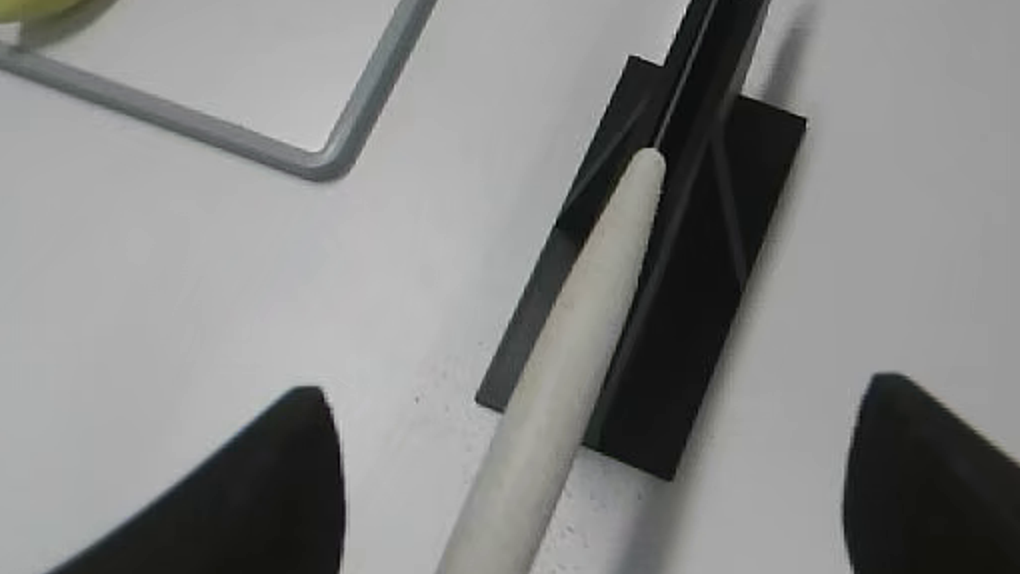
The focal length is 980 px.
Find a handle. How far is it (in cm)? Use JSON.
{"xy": [519, 483], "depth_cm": 20.8}
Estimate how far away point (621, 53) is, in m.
0.406
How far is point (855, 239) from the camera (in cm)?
38.2
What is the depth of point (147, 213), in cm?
38.0
